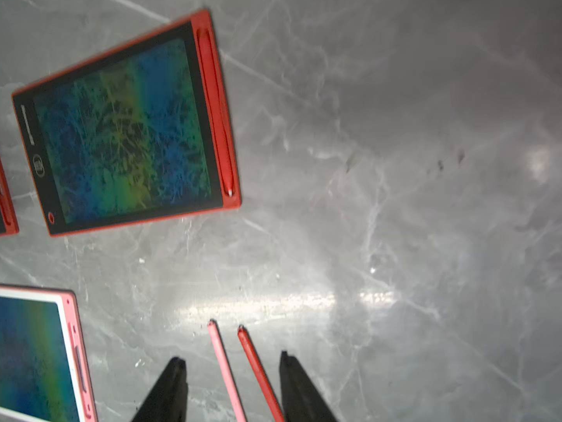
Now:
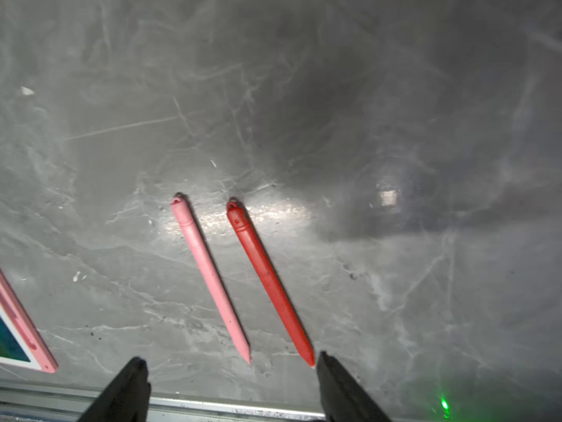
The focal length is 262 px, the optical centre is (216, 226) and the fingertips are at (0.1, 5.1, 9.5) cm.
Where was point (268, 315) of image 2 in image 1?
[260, 401]
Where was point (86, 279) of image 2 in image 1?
[144, 365]
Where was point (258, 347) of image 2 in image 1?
out of view
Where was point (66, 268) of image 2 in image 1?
[132, 356]
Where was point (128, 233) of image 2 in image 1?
[179, 338]
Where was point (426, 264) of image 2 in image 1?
[346, 374]
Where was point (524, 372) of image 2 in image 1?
out of view
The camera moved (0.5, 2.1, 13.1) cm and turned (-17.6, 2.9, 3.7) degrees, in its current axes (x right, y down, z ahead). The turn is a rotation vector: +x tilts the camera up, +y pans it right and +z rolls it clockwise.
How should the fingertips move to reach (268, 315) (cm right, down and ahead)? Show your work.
Same point in image 1: (260, 401)
Lens distortion: small
With the camera's turn undone = (260, 401) rotated by (17.6, -2.9, -3.7) degrees = (249, 299)
Shift in x = 249 - 268 = -19 px
Pixels from centre = 249 - 216 = 33 px
Depth = (focal length · move right - pixels from centre · move ahead) / shift = (262 · 0.5 - 33 · 13.1) / (-19) = (131 - 432.3) / (-19) = -301.3 / (-19) = 15.9 cm
Right of the camera ≈ 3.2 cm
Down from the camera ≈ 5.0 cm
From the fingertips = (right, down, depth) - fingertips = (3.2, 5.0, 15.9) - (0.1, 5.1, 9.5) = (3.1, -0.1, 6.4) cm
If I closed now, would that point be between the fingertips? no
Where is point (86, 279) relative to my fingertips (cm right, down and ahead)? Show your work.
Same point in image 1: (144, 365)
Lens distortion: small
With the camera's turn undone = (144, 365) rotated by (17.6, -2.9, -3.7) degrees = (144, 279)
Shift in x = 144 - 86 = 58 px
Pixels from centre = 144 - 216 = -72 px
Depth = (focal length · move right - pixels from centre · move ahead) / shift = (262 · 0.5 - (-72) · 13.1) / 58 = (131 - (-943.2)) / 58 = 1074.2 / 58 = 18.5 cm
Right of the camera ≈ -9.2 cm
Down from the camera ≈ 3.5 cm
From the fingertips = (right, down, depth) - fingertips = (-9.2, 3.5, 18.5) - (0.1, 5.1, 9.5) = (-9.3, -1.6, 9.0) cm
If I closed now, would that point be between the fingertips? no
